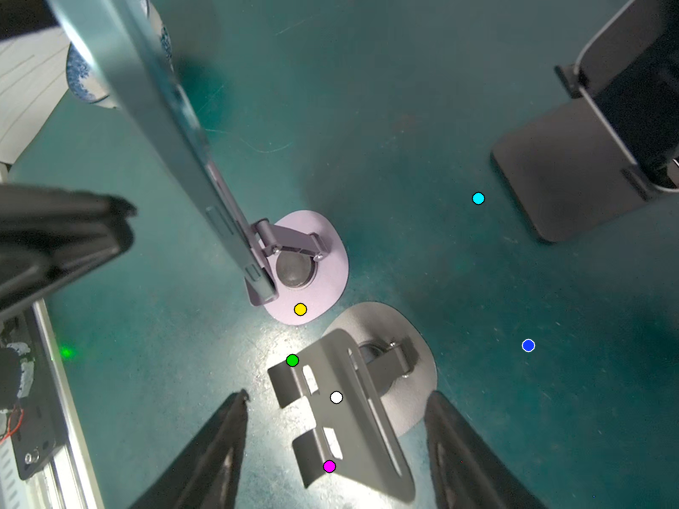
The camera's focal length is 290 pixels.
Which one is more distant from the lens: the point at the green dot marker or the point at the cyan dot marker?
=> point at the cyan dot marker
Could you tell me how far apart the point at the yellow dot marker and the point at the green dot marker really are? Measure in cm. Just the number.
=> 6.6
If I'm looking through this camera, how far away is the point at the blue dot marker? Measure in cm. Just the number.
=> 17.6
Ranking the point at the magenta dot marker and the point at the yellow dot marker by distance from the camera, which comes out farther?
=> point at the yellow dot marker
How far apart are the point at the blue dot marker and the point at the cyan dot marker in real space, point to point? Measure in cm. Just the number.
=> 9.1
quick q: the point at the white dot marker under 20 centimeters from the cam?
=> yes
